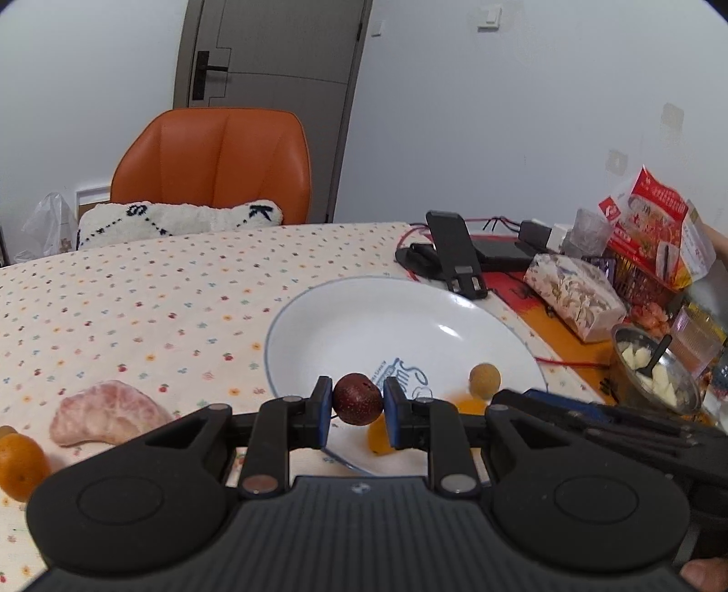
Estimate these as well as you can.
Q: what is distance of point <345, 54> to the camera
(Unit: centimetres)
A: 138.1 cm
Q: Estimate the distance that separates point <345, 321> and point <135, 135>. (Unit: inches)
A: 60.7 in
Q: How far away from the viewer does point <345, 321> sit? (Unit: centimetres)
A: 28.8 cm
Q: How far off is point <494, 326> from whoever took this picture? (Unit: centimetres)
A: 28.7 cm
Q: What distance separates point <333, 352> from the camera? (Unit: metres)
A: 0.267 m
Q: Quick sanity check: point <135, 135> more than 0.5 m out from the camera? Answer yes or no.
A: yes
